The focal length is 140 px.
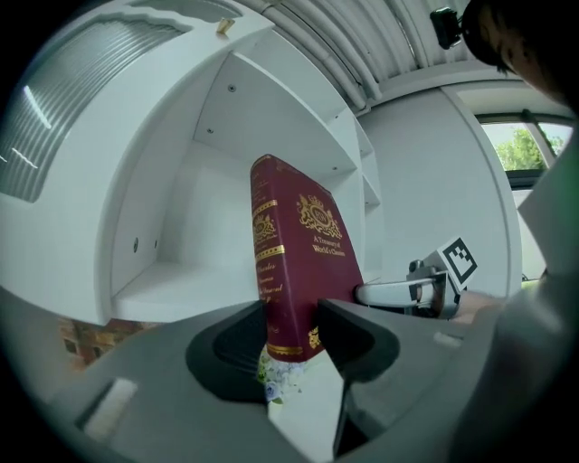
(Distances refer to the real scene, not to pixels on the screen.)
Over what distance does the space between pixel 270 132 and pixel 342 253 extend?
11.31 inches

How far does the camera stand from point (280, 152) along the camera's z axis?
1.056 feet

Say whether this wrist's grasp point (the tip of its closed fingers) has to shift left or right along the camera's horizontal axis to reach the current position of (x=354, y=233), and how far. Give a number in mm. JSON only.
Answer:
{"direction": "right", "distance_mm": 153}

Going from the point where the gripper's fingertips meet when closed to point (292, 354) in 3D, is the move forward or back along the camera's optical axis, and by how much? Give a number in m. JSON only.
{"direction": "back", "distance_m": 0.031}

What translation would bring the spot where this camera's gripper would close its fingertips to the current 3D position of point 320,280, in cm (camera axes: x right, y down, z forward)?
(1.8, -1.1, 0.2)

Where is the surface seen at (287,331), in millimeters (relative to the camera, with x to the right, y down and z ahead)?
(-2, 69, 83)

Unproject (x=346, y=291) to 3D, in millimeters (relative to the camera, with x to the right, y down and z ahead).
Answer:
(62, 67, 140)

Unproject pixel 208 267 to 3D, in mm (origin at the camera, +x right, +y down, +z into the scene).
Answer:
(-193, 83, 287)

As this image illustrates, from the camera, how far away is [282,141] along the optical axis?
0.931 feet

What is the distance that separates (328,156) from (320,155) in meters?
0.02

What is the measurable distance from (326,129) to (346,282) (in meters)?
0.28

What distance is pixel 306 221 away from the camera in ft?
0.41

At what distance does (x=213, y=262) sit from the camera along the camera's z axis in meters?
0.30

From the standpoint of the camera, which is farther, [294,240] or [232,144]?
[232,144]

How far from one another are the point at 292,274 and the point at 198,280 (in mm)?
151

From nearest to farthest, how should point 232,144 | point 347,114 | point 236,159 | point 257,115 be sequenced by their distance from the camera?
point 257,115 < point 232,144 < point 236,159 < point 347,114

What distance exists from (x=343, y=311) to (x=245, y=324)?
5.3 cm

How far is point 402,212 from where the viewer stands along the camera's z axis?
71.9 cm

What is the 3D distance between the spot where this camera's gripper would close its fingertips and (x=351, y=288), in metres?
0.08

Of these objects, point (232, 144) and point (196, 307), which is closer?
point (196, 307)

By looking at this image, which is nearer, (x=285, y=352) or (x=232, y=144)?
(x=285, y=352)

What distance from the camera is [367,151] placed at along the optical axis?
0.59m

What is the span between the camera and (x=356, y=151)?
37.1cm

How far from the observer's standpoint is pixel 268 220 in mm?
108

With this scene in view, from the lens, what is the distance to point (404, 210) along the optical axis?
708mm

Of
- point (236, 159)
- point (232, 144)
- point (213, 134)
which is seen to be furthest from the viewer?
point (236, 159)
